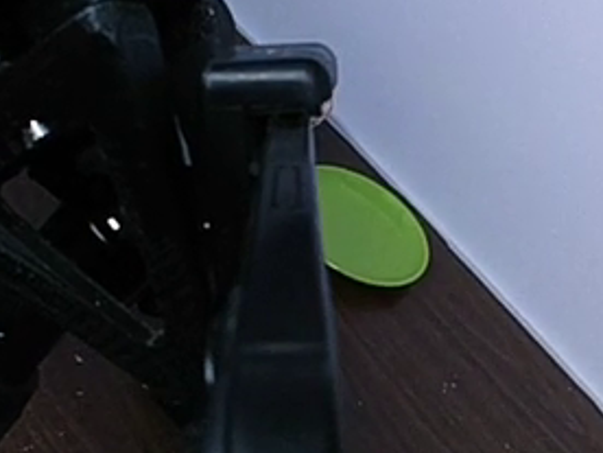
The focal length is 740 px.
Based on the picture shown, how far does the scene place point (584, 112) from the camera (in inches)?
25.91

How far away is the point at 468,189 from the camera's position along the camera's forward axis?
2.499 feet

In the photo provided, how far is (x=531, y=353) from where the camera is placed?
687 mm

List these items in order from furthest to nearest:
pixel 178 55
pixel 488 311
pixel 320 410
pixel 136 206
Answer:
1. pixel 488 311
2. pixel 178 55
3. pixel 136 206
4. pixel 320 410

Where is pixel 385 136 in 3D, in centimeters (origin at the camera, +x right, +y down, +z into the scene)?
(9.4, -10.0, 82.0)

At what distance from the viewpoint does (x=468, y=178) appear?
759mm

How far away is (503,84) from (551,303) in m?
0.224

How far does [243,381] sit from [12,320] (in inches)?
5.62

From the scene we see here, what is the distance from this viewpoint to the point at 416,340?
0.632 m

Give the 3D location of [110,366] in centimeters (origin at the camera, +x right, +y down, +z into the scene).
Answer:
(-12.7, 9.4, 47.8)

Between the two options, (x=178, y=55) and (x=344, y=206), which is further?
(x=344, y=206)

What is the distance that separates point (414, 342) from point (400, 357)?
26 mm

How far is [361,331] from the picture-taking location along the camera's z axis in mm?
610

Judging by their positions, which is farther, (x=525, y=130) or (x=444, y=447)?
(x=525, y=130)

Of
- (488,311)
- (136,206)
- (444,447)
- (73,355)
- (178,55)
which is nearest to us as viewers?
(136,206)

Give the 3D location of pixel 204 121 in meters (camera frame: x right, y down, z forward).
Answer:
(-0.019, -0.020, 0.140)

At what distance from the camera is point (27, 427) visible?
0.419 m

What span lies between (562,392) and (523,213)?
18.2cm

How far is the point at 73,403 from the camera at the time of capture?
0.447m

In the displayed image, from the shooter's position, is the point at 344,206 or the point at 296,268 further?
the point at 344,206

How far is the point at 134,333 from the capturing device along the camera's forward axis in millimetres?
147

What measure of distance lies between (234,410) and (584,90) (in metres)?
0.674
